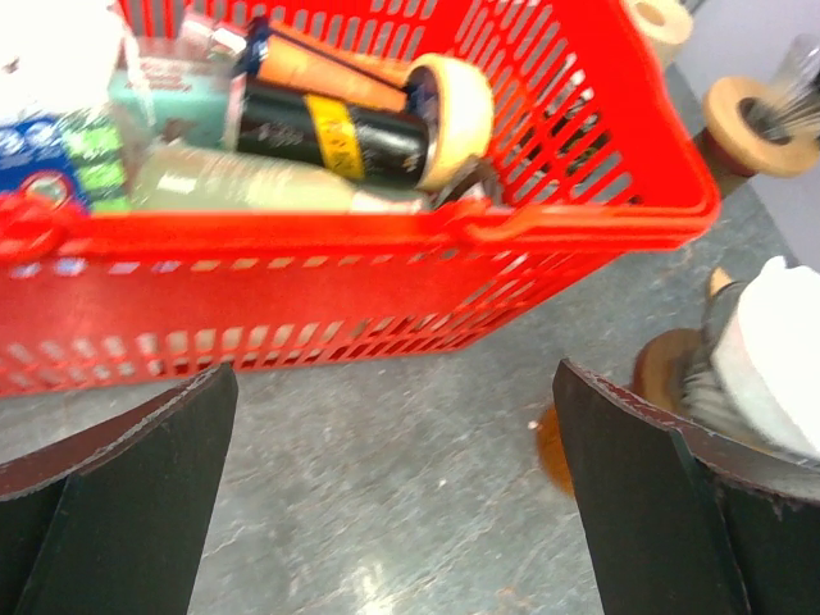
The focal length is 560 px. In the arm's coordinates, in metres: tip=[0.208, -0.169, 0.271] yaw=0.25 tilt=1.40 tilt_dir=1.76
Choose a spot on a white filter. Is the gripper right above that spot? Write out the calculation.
White filter: pixel (798, 359)
Spot straight below the gripper: (277, 520)
Offset right in the image ~ 0.229 m
Offset up in the image ~ 0.054 m
Image right, in the arm's axes = (cos(yaw), sin(yaw)) = (cos(0.25), sin(0.25)) = (0.969, 0.247)
Image up, in the arm's axes = (-sin(yaw), cos(yaw)) = (-0.247, 0.969)
Move = offset right * image right + offset up * image up = 0.229 * (0.969, 0.247) + 0.054 * (-0.247, 0.969) = (0.209, 0.109) m
New position = tip + move = (0.208, -0.169) + (0.209, 0.109) = (0.417, -0.060) m
Distance to move = sqrt(0.209**2 + 0.109**2) = 0.236 m
Lined up (within 0.02 m)? 0.236 >= 0.02, so no
